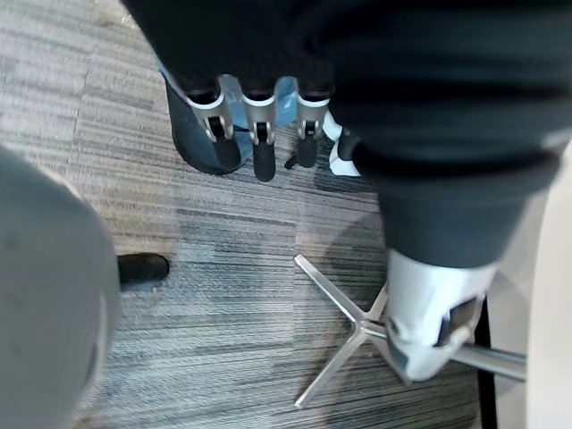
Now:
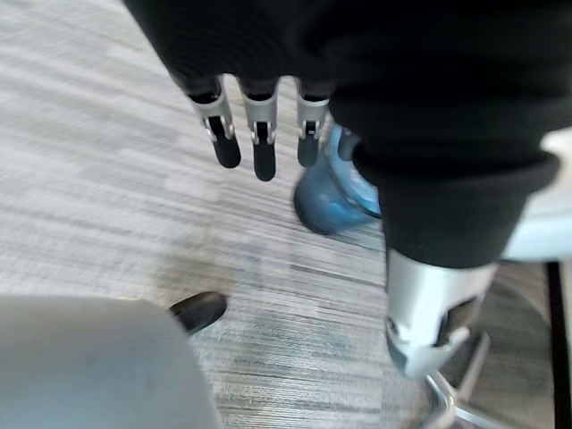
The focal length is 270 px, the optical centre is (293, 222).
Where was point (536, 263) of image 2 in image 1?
hidden
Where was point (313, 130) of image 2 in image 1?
on the gripper
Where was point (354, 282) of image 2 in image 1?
[255, 221]
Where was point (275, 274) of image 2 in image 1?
[157, 220]
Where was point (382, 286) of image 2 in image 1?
[289, 222]
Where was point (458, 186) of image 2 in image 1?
on the gripper
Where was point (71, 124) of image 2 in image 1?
out of view
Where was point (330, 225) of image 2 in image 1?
[208, 157]
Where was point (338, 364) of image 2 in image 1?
[242, 304]
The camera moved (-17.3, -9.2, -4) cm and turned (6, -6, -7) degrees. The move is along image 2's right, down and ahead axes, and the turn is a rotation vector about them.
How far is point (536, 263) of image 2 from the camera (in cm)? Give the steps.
Same point in image 1: hidden, so can't triangulate
Estimated depth ≈ 89.6 cm
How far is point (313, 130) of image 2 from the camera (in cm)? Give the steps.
Same point in image 1: it moves with the camera, so can't triangulate
Estimated depth ≈ 15.3 cm
